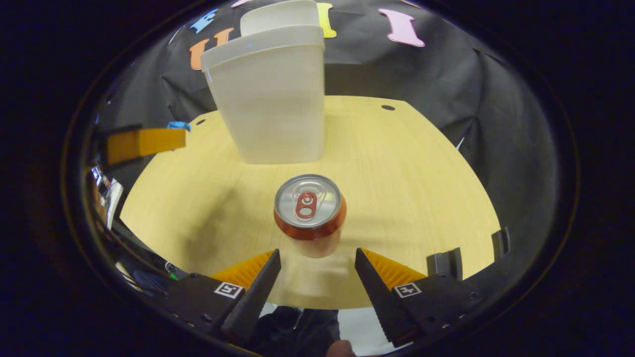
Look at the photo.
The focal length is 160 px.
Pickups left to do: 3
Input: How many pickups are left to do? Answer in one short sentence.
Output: There are 3 pickups left to do.
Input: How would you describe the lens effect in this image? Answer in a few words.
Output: Strong fisheye distortion with dark edges
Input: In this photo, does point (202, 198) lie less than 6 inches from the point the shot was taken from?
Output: no
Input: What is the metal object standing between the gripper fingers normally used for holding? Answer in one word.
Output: Drinks
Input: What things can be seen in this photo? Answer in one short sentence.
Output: There is a can, a whitish plastic container, a wooden table, gripper fingers, black sheeting and some colourful letters.
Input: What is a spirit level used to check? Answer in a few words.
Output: Whether a surface is level or plumb
